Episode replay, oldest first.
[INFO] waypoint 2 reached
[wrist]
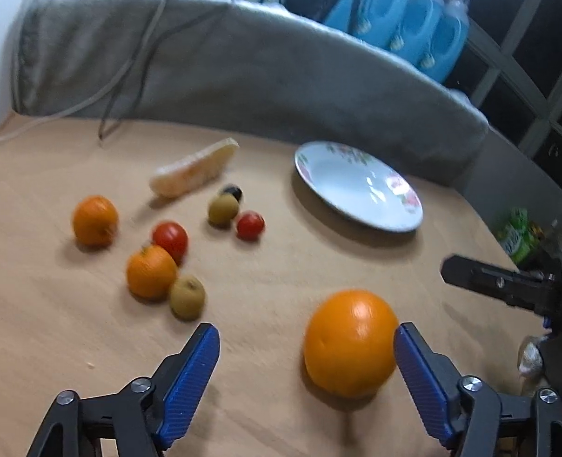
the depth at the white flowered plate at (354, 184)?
0.386 m
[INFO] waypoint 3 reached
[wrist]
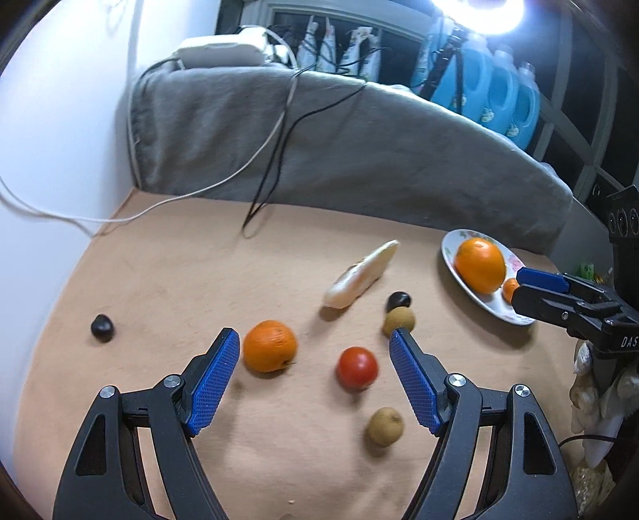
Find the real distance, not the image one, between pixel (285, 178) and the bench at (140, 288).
0.226 m
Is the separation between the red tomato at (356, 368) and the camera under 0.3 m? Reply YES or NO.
YES
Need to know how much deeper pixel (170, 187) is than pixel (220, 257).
0.063 m
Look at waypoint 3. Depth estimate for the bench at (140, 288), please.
0.196 m
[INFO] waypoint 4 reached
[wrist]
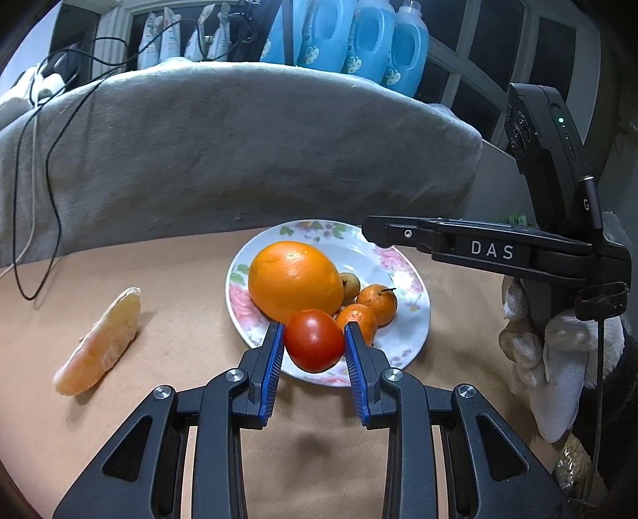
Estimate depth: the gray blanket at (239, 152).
0.213 m
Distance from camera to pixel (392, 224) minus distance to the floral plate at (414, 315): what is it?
-0.053 m
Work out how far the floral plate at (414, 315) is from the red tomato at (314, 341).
0.130 m
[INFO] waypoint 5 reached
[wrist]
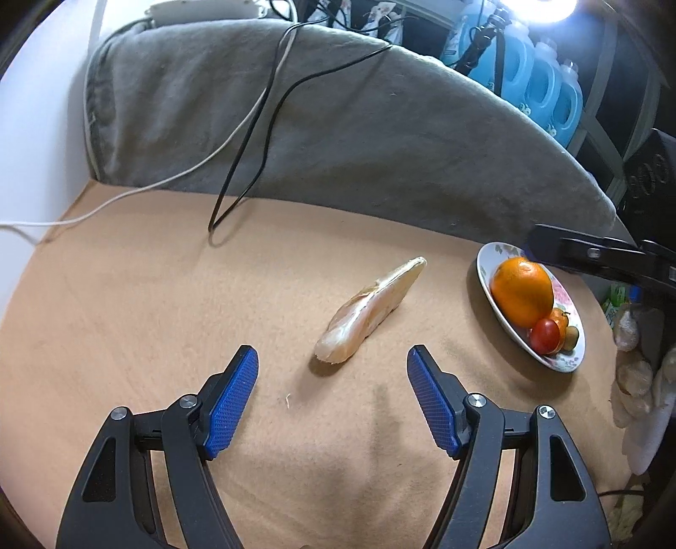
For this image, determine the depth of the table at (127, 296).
0.141 m
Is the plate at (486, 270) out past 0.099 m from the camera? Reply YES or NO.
YES
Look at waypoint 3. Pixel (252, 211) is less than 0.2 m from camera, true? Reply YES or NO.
NO
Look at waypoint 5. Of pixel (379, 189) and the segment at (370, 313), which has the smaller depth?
the segment at (370, 313)
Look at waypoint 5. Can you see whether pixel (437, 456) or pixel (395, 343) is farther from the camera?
pixel (395, 343)
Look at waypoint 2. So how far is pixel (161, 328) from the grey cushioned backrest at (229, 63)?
0.323 m
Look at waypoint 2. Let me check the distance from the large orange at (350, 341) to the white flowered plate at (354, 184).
0.278 m
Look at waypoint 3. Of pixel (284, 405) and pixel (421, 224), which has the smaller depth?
pixel (284, 405)
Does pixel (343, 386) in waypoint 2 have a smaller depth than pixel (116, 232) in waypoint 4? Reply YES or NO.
YES
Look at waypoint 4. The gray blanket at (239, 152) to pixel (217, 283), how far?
0.128 m
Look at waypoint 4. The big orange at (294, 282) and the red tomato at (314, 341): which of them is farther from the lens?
the big orange
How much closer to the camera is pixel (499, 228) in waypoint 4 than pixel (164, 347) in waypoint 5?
0.051 m
